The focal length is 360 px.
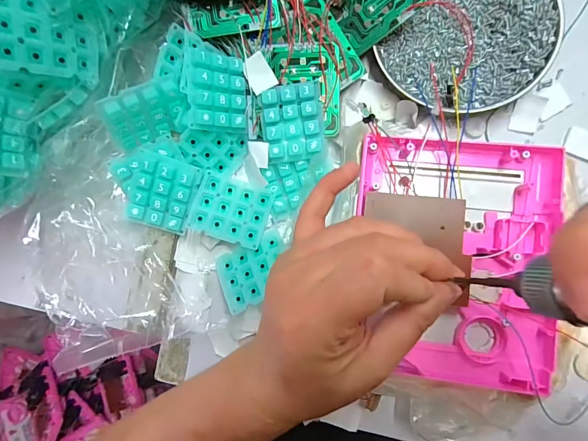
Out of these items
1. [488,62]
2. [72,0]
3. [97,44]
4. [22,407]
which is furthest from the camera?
[22,407]

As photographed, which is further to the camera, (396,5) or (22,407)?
(22,407)

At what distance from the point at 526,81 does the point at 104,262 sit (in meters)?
0.36

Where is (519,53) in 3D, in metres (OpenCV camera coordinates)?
(0.171, -0.127, 0.274)

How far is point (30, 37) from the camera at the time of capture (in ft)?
0.74

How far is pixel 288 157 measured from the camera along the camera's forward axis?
0.953 feet

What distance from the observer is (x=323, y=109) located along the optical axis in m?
0.29

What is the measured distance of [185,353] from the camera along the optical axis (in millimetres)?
306

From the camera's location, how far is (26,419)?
91.2 centimetres

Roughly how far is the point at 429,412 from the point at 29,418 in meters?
1.07

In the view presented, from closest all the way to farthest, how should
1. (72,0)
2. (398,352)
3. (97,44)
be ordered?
1. (398,352)
2. (72,0)
3. (97,44)

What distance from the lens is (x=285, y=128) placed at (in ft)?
0.94

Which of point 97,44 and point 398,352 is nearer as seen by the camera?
point 398,352

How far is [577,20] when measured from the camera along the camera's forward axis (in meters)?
0.29

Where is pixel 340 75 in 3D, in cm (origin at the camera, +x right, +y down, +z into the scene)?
(3.6, -11.3, 28.2)

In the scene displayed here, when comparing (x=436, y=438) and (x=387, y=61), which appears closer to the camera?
(x=436, y=438)

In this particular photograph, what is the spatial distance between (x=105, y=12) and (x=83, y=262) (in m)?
0.19

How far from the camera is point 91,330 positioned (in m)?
0.28

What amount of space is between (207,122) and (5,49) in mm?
124

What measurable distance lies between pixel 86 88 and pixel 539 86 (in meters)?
0.35

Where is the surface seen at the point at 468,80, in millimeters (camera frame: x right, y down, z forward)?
(137, -110, 283)

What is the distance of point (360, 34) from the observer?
28.0 centimetres

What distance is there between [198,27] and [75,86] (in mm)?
100
